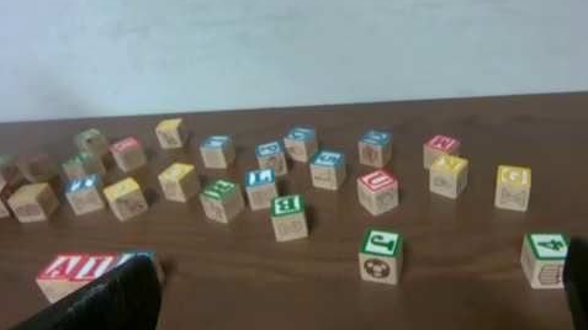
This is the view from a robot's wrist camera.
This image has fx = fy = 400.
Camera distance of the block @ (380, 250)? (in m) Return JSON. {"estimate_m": 0.316}
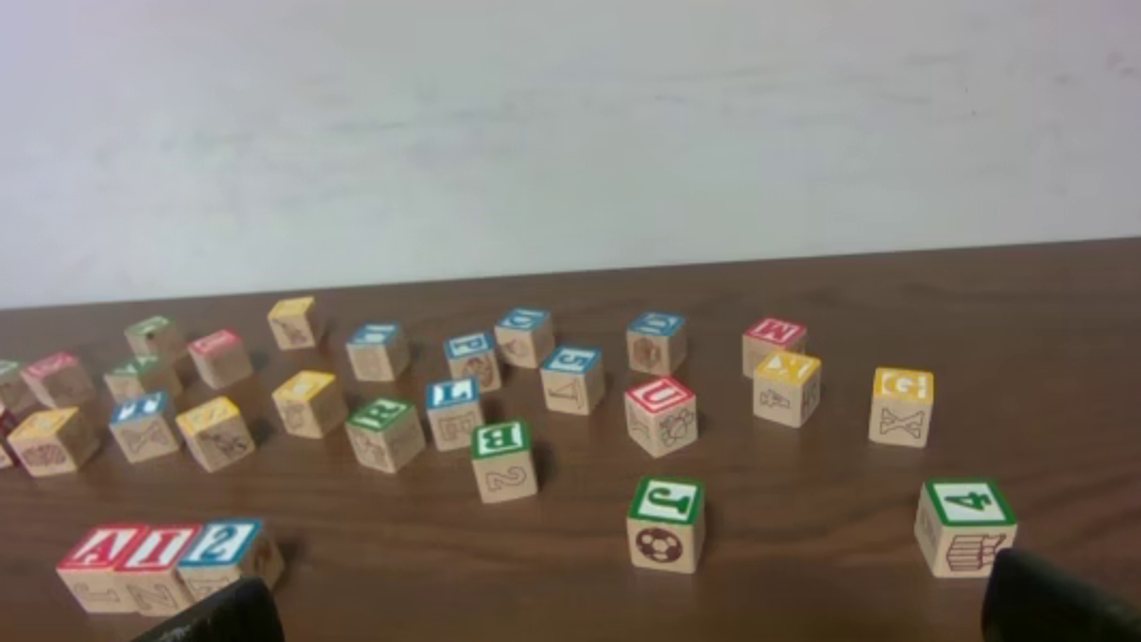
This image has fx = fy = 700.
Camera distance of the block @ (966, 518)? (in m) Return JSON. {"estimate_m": 0.288}
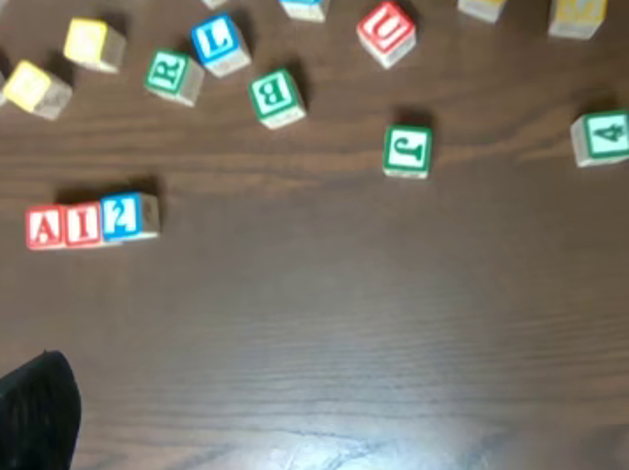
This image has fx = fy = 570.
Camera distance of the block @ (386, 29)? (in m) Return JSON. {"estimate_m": 0.396}
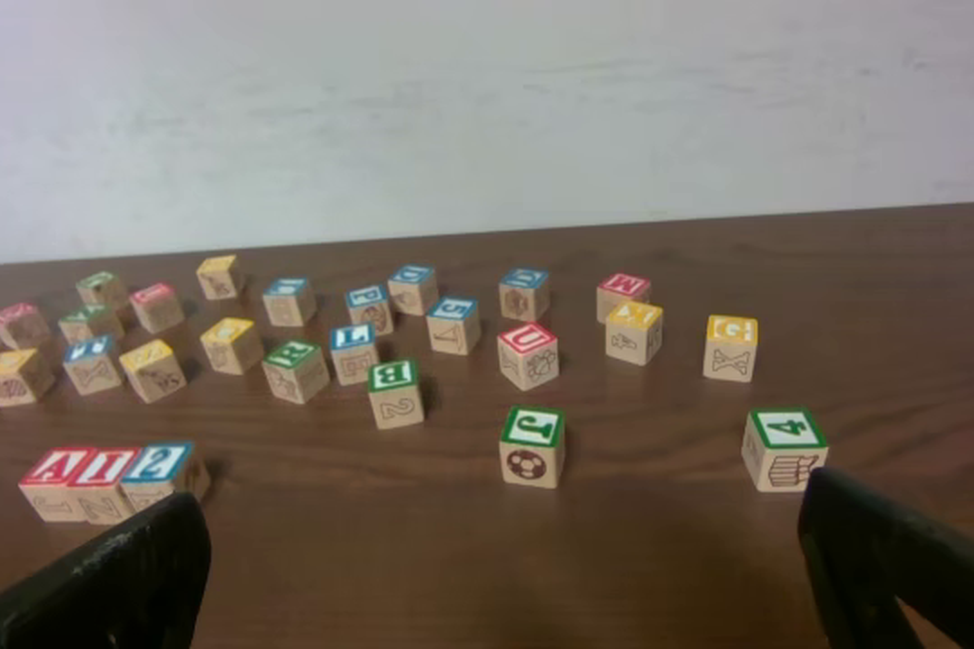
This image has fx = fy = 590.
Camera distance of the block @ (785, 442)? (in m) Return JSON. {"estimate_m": 0.288}
